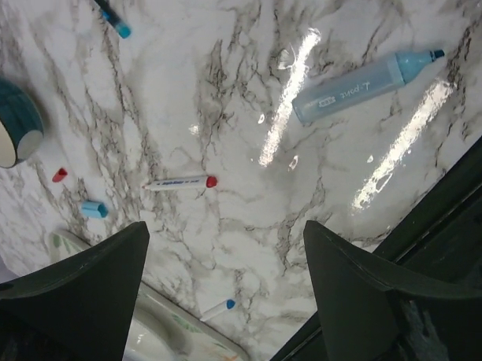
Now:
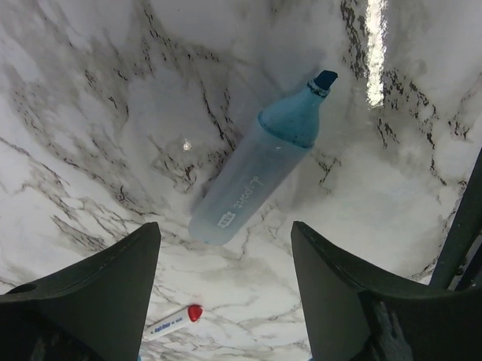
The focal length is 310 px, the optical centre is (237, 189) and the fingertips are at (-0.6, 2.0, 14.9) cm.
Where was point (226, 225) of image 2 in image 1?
[323, 105]
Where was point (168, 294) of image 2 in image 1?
[208, 155]
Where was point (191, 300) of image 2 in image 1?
[216, 172]
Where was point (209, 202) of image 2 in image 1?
[320, 91]
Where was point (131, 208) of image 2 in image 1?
[270, 67]
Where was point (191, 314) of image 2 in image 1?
[208, 181]
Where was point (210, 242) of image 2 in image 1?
[300, 114]
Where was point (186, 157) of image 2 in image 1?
[335, 55]
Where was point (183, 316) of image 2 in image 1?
[201, 180]
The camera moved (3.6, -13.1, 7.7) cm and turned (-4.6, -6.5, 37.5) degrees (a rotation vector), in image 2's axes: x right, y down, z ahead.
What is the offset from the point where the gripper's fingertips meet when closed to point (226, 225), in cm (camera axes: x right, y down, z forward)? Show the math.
Same point in image 1: (323, 105)
Lens distortion: small
Corrected for the turn = (323, 105) rotated by (4.6, 6.5, -37.5) degrees = (281, 28)
Shift in y = 28 - 225 = -197 px
Pixels from centre = 28 - 189 = -161 px
Depth = (focal length · move down - pixels from centre · move ahead) / shift = (310 · (-13.1) - (-161) · 7.7) / (-197) = (-4061 - (-1239.7)) / (-197) = -2821.3 / (-197) = 14.3 cm
Right of the camera = (x - centre x) · depth / focal length = (226 - 237) · 14.3 / 310 = -0.5 cm
Down from the camera = (y - centre y) · depth / focal length = (225 - 189) · 14.3 / 310 = 1.7 cm
Offset = (right, down, depth) - fingertips = (-0.5, 1.7, 14.3) - (-0.6, 2.0, 14.9) = (0.1, -0.3, -0.6) cm
Is that point where the fingertips would close? yes
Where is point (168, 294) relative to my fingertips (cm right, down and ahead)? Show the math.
Same point in image 1: (208, 155)
Lens distortion: small
Corrected for the turn = (208, 155) rotated by (4.6, 6.5, -37.5) degrees = (218, 145)
Shift in y = 145 - 294 = -149 px
Pixels from centre = 145 - 189 = -44 px
Depth = (focal length · move down - pixels from centre · move ahead) / shift = (310 · (-13.1) - (-44) · 7.7) / (-149) = (-4061 - (-338.8)) / (-149) = -3722.2 / (-149) = 25.0 cm
Right of the camera = (x - centre x) · depth / focal length = (168 - 237) · 25.0 / 310 = -5.6 cm
Down from the camera = (y - centre y) · depth / focal length = (294 - 189) · 25.0 / 310 = 8.5 cm
Offset = (right, down, depth) - fingertips = (-5.6, 8.5, 25.0) - (-0.6, 2.0, 14.9) = (-5.0, 6.5, 10.1) cm
Is that point where the fingertips would close? no
